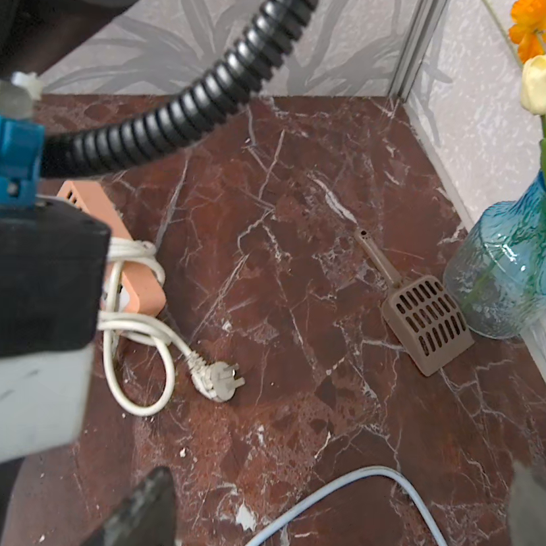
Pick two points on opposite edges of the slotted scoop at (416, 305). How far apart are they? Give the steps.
True size ≈ 19.1 cm
Edges: (363, 229), (453, 358)
Apparent size = √((453 − 363)² + (358 − 229)²) = 157 px
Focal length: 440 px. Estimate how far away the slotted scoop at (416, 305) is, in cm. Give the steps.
Depth = focal length × true size ÷ apparent size = 440 × 19.1 ÷ 157 = 53.5 cm
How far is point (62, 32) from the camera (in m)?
0.122
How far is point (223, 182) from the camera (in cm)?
60.1
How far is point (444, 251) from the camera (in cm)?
62.3
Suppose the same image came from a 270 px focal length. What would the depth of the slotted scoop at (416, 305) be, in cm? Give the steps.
Depth = focal length × true size ÷ apparent size = 270 × 19.1 ÷ 157 = 32.8 cm
